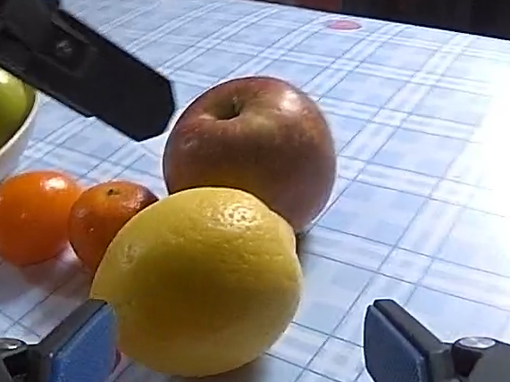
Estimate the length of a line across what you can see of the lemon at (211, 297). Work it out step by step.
Real span ≈ 5.4 cm
Endpoints: (156, 202), (249, 363)
Span in the image = √((249 - 156)² + (363 - 202)²) = 186 px
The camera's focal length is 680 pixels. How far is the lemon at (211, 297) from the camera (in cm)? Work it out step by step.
Distance from the camera = focal length × real span / span in the image = 680 × 5.4 / 186 = 19.7 cm
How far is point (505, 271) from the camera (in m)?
0.23
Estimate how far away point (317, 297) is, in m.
0.23
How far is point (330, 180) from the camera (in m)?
0.24
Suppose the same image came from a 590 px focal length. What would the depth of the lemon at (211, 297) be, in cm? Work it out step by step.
Distance from the camera = focal length × real span / span in the image = 590 × 5.4 / 186 = 17.1 cm
